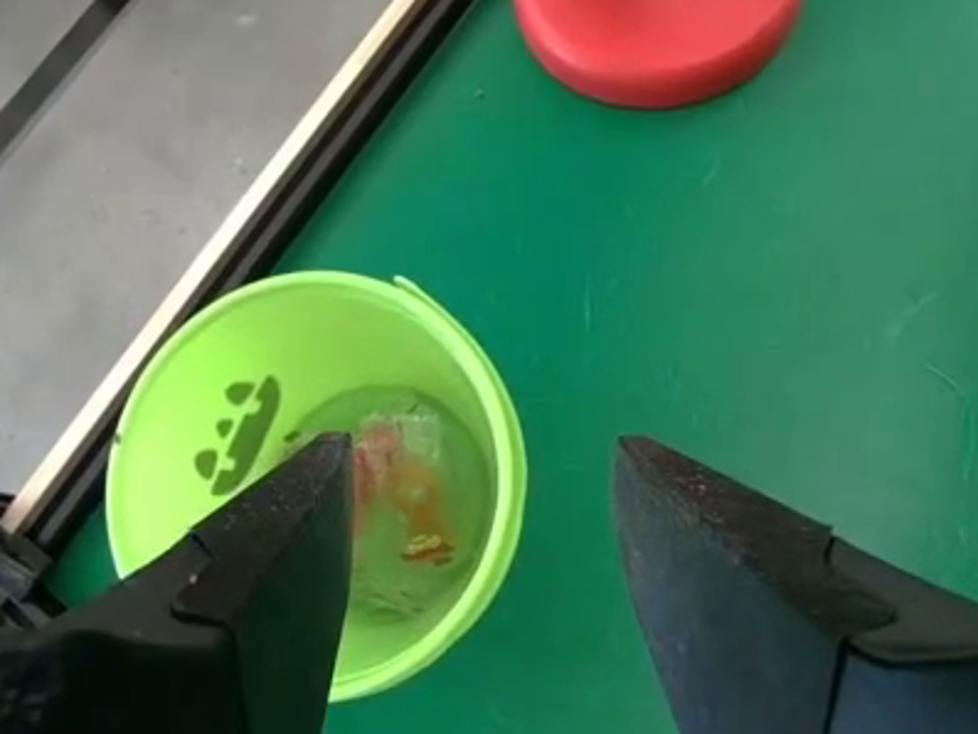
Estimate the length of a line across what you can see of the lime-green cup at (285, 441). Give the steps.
True span: about 15.1 cm
Edge pixels: (148, 362), (506, 570)
Apparent span = sqrt((506 - 148)^2 + (570 - 362)^2) = 414 px
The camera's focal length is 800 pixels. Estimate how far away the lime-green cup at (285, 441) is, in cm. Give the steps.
Distance = focal length * true span / apparent span = 800 * 15.1 / 414 = 29.2 cm
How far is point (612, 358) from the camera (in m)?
0.380
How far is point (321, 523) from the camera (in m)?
0.082
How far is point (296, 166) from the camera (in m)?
0.426
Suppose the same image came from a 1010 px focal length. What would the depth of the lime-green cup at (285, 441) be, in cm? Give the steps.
Distance = focal length * true span / apparent span = 1010 * 15.1 / 414 = 36.8 cm
